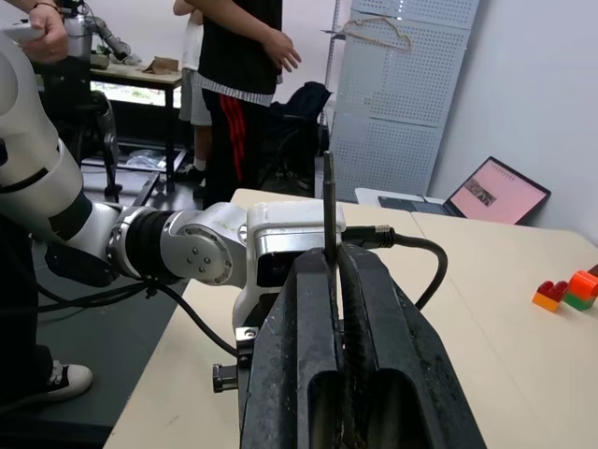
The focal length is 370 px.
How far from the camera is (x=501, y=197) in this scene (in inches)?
42.31

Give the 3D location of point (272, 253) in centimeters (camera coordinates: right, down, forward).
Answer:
(-1.0, 1.3, 16.7)

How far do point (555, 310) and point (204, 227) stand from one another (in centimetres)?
54.1

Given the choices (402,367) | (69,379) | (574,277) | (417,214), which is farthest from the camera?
(69,379)

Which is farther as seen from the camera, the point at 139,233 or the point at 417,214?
the point at 417,214

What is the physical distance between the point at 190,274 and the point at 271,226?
0.158 m

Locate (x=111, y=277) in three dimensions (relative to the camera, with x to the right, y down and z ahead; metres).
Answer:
(-0.170, 0.049, 0.340)

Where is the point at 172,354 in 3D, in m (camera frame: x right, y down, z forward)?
(-0.127, 0.133, 0.379)

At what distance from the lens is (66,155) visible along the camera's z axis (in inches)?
12.07

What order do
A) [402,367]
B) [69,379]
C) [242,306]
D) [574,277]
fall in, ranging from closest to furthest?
[402,367] < [242,306] < [574,277] < [69,379]

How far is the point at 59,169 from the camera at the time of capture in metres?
0.293

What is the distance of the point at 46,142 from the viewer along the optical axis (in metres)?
0.279

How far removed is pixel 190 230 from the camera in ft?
0.957

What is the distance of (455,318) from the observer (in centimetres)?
50.3

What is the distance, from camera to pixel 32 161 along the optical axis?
27.1 centimetres

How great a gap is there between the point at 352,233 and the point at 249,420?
0.507ft

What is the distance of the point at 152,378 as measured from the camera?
0.354 meters

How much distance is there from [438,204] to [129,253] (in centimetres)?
113.5

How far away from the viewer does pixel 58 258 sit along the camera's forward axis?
0.321 meters

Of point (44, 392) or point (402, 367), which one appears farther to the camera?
point (44, 392)

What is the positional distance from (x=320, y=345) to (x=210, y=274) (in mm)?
247

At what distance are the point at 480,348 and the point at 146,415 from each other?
1.264ft

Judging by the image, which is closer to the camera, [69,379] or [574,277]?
[574,277]
